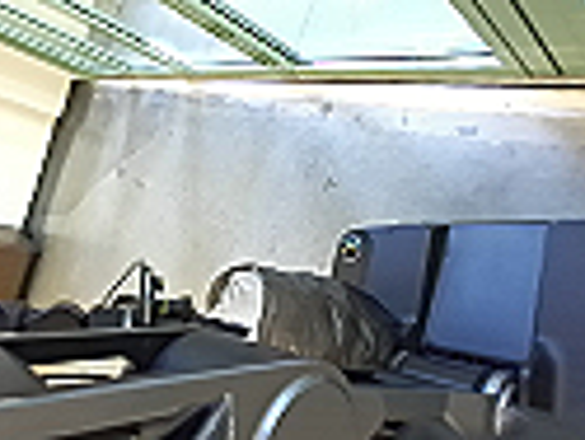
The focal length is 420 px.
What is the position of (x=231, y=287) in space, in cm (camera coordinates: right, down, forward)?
(-8.9, 10.1, 63.2)

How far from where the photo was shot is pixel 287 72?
1537 mm

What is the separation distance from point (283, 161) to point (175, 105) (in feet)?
3.59

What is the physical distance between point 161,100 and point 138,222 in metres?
0.74

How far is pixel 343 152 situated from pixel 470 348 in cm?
79.9

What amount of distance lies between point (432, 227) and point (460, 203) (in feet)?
0.89

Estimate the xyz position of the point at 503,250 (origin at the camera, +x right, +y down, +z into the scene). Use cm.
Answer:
(34.5, 5.0, 68.0)

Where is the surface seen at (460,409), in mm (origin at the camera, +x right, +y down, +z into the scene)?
(182, 205, 449)

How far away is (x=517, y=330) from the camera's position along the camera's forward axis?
0.62m

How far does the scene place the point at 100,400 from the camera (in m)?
0.21

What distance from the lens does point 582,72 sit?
83.2 centimetres

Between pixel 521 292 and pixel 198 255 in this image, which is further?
pixel 198 255

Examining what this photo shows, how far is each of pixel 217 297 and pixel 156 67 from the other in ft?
6.76

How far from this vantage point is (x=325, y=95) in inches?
57.39

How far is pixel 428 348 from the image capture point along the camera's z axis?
723mm

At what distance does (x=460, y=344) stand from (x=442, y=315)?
0.06 metres

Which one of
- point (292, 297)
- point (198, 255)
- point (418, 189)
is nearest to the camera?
point (292, 297)

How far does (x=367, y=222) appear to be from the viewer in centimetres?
120.4

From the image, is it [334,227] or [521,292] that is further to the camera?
[334,227]

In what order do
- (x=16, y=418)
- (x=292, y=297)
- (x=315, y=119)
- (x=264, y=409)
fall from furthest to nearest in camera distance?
(x=315, y=119)
(x=292, y=297)
(x=264, y=409)
(x=16, y=418)

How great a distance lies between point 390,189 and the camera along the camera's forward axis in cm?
116.8

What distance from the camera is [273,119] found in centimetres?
165.1

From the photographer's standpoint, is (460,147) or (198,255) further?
(198,255)
